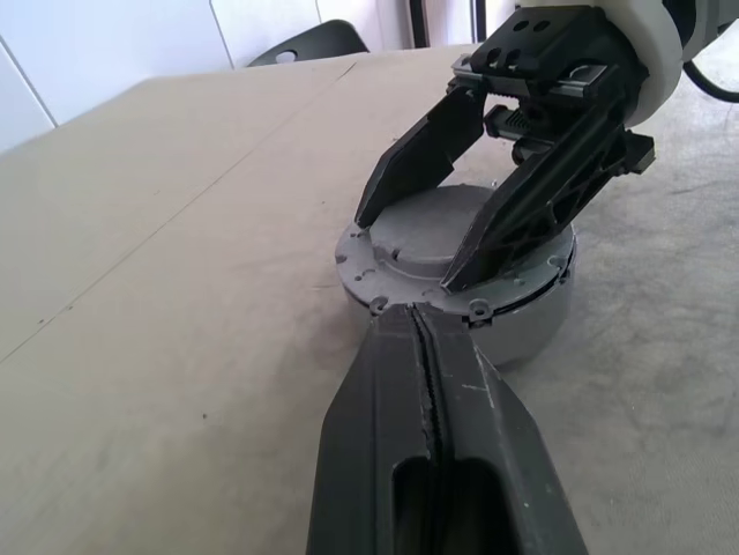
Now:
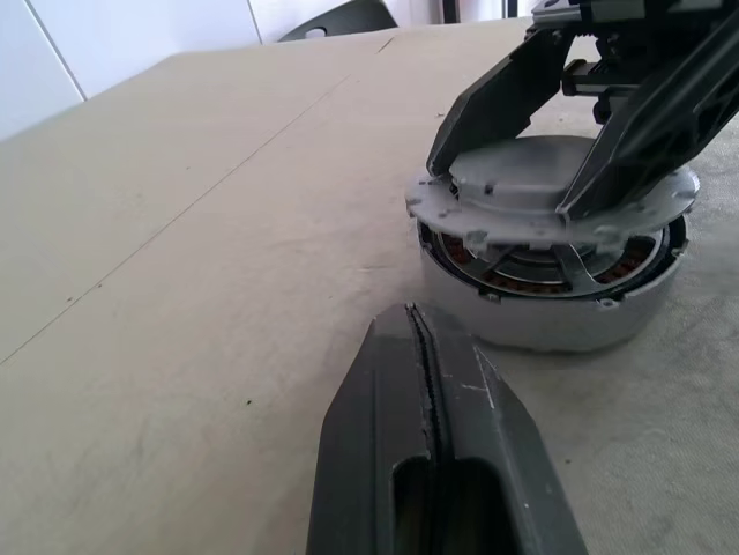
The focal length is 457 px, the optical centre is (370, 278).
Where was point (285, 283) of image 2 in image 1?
[244, 303]
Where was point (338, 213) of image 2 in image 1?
[296, 235]
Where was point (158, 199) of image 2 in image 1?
[126, 225]
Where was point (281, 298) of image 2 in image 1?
[239, 317]
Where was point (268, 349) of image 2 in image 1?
[225, 365]
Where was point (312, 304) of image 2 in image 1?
[267, 322]
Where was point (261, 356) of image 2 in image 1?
[219, 372]
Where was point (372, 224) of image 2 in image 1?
[326, 246]
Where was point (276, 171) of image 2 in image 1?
[239, 196]
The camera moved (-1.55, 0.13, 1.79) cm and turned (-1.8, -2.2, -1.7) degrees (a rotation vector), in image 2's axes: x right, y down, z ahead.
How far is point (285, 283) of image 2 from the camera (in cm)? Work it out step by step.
Match in image 1: (244, 303)
Lens distortion: small
Without the rotation = (244, 303) rotated by (1.8, 2.2, 1.7) degrees = (262, 285)
Shift in x = 262 - 285 = -23 px
Pixels from centre = 262 - 370 = -108 px
Depth = (focal length * move right - pixels from centre * move ahead) / shift = (457 * (-1.55) - (-108) * 1.79) / (-23) = (-708.35 - (-193.32)) / (-23) = -515.03 / (-23) = 22.4 cm
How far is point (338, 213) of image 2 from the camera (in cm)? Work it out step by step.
Match in image 1: (296, 235)
Lens distortion: small
Without the rotation = (296, 235) rotated by (1.8, 2.2, 1.7) degrees = (315, 219)
Shift in x = 315 - 338 = -23 px
Pixels from centre = 315 - 370 = -55 px
Depth = (focal length * move right - pixels from centre * move ahead) / shift = (457 * (-1.55) - (-55) * 1.79) / (-23) = (-708.35 - (-98.45)) / (-23) = -609.9 / (-23) = 26.5 cm
